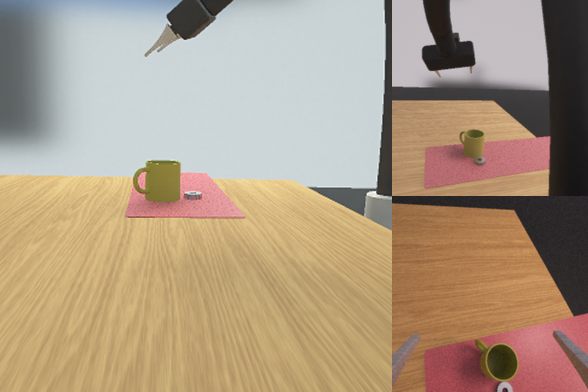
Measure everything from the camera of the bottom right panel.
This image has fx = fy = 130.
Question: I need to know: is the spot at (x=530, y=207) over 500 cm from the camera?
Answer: no

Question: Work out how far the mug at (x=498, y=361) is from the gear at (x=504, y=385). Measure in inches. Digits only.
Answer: 2.1

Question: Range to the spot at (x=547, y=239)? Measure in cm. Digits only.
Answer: 191.9

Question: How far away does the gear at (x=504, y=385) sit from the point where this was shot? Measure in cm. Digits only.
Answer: 31.8

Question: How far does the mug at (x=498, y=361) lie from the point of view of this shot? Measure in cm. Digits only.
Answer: 34.8

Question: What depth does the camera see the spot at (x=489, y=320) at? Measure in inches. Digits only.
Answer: 15.9

